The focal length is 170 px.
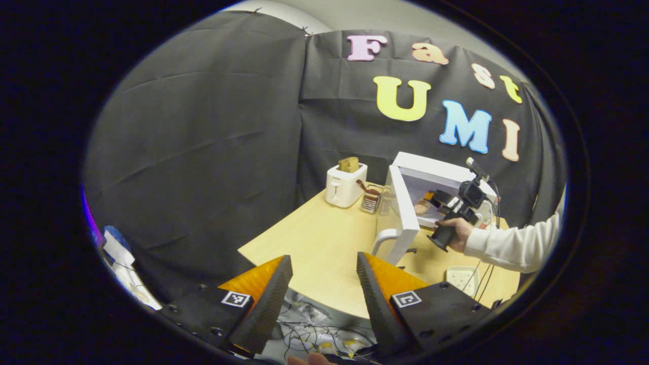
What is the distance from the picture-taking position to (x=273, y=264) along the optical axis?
119 millimetres

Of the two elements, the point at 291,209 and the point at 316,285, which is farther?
the point at 291,209

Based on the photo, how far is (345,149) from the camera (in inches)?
40.41

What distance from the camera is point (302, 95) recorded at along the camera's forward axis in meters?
0.95

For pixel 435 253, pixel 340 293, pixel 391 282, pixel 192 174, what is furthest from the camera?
pixel 192 174

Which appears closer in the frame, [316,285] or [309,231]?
[316,285]

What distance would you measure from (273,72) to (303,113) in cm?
40.9

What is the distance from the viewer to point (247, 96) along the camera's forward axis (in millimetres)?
625

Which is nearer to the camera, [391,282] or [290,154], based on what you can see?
[391,282]

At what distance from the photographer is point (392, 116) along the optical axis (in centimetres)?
82.9

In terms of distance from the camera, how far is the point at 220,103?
52.1 cm

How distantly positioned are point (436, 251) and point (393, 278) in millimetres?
546

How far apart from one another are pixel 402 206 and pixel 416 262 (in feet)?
1.00

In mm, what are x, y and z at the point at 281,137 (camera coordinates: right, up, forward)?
(-261, 322, 912)

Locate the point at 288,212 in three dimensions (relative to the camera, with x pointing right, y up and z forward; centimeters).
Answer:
(-26.6, -23.2, 116.5)

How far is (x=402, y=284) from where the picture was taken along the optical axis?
81mm

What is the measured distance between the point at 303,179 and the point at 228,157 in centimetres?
63.4

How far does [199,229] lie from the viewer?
0.58 metres

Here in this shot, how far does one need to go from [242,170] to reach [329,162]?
1.915 feet

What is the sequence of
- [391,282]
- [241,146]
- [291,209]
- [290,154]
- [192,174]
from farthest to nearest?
[291,209], [290,154], [241,146], [192,174], [391,282]

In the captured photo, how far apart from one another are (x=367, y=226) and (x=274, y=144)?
0.71 m

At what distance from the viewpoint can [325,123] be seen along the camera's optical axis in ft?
3.28

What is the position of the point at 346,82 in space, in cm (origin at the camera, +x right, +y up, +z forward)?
(13.8, 74.1, 83.0)
